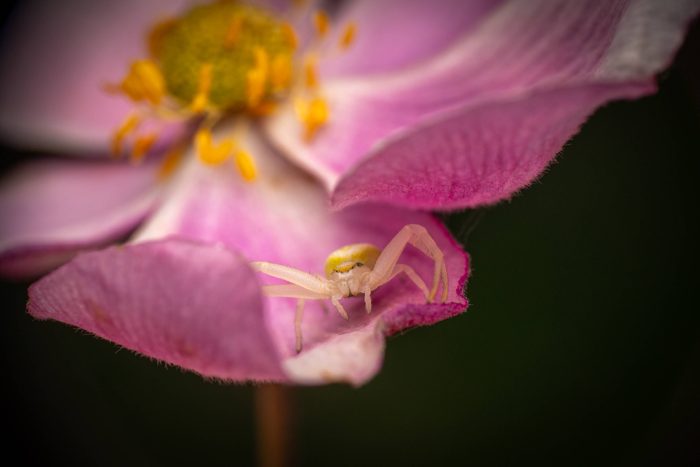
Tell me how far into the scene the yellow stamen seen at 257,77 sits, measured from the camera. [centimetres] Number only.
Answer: 9.3
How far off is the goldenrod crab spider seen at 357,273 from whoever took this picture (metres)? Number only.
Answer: 0.069
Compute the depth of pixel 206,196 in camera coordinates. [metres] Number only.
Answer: 0.093
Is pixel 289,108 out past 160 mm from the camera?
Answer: no
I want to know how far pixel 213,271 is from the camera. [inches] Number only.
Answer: 2.4
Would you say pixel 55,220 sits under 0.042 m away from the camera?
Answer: no
